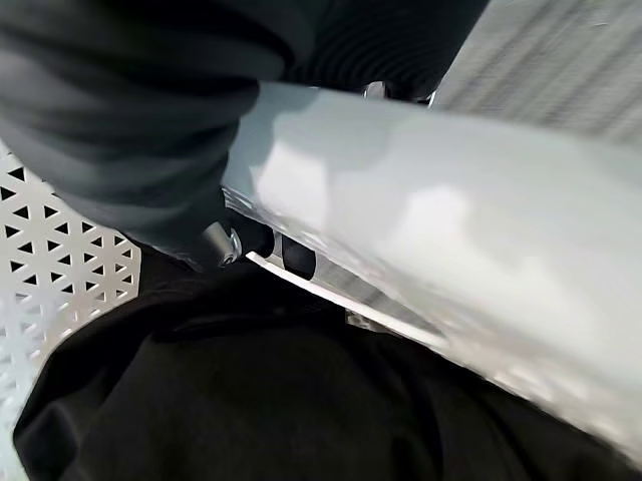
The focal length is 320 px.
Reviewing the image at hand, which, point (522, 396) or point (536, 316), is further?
point (522, 396)

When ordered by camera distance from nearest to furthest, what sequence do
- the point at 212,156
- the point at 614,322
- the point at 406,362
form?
the point at 614,322, the point at 212,156, the point at 406,362

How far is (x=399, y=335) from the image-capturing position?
117 millimetres

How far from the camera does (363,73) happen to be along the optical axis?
0.077 meters

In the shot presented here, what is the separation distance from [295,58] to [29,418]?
0.524 ft

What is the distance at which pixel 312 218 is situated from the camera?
75 millimetres

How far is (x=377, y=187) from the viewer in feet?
0.209

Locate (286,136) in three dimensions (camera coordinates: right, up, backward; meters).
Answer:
(-0.004, 0.026, -0.071)

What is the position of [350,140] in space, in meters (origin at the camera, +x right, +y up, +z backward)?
(0.009, 0.023, -0.064)

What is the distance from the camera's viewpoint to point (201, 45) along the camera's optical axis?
0.051m

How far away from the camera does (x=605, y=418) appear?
65mm

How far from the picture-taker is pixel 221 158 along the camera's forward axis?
2.89 inches

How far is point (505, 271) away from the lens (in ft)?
0.182

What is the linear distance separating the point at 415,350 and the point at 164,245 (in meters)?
0.094

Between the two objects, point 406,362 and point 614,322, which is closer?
point 614,322

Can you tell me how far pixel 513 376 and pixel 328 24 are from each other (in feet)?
0.298

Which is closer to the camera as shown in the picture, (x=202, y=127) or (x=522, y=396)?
(x=202, y=127)

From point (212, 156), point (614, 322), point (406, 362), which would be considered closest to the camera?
point (614, 322)

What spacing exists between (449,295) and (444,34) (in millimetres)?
58

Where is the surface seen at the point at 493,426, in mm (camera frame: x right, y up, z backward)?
(56, -52, -95)

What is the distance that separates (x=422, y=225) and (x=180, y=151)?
0.050 meters

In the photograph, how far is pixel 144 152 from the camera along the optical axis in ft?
0.185
